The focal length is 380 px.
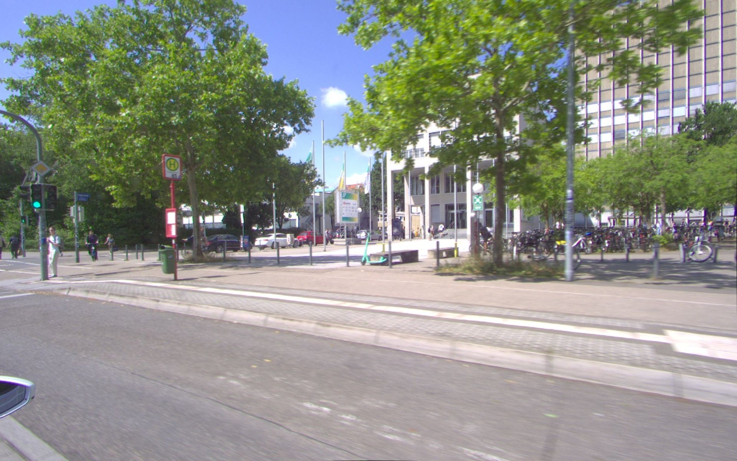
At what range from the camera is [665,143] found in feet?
60.8

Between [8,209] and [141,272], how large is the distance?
3640cm

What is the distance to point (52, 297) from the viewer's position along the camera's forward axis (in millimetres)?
8999

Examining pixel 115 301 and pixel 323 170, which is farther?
pixel 323 170

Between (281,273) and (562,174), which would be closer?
(281,273)

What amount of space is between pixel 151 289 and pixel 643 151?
2191 cm

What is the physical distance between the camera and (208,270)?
40.5 feet

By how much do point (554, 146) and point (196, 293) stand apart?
9898 mm

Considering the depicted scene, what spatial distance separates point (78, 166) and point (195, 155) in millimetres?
24333

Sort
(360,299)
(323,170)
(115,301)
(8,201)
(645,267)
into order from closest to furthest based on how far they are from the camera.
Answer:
(360,299) → (115,301) → (645,267) → (323,170) → (8,201)

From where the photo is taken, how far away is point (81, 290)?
9233 millimetres

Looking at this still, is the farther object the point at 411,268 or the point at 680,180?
the point at 680,180

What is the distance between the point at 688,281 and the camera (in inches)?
336

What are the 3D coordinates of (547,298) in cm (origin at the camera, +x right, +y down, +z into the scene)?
(316, 103, 667)

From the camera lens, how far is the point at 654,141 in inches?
707

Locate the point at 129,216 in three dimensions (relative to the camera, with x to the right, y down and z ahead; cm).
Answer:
(-2349, -198, 3702)

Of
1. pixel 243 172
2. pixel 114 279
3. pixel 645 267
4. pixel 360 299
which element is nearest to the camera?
pixel 360 299

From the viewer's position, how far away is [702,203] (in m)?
26.3

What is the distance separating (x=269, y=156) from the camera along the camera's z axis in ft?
63.1

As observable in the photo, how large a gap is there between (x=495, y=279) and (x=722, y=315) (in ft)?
13.0

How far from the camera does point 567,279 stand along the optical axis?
8485mm

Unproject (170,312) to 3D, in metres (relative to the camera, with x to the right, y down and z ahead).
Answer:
(-3.69, 1.34, 7.00)

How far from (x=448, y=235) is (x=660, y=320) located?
42.8m
